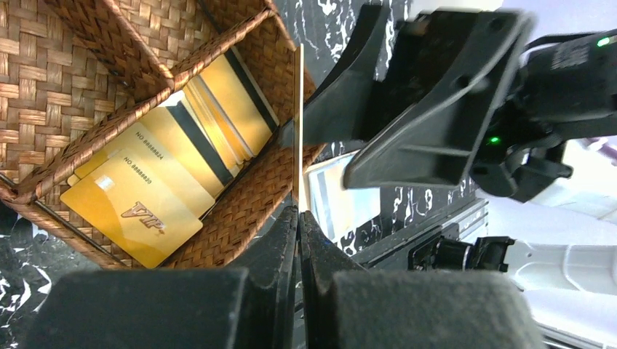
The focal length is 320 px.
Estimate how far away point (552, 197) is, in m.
0.279
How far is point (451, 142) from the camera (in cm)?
18.5
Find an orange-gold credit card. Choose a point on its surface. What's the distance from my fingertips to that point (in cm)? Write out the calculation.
Where the fingertips would meet: at (297, 215), depth ≈ 14.9 cm
Orange-gold credit card: at (121, 198), depth ≈ 22.3 cm
Ahead = object depth - fingertip depth = 22.3 - 14.9 = 7.4 cm
Right of the fingertips ≈ -12.8 cm
Down from the fingertips ≈ -0.3 cm
Straight-line distance = √(ahead² + right² + down²) = √(7.4² + (-12.8)² + (-0.3)²) = 14.8 cm
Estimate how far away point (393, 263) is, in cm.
51.5
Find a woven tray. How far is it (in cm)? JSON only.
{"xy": [99, 56], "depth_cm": 21.0}
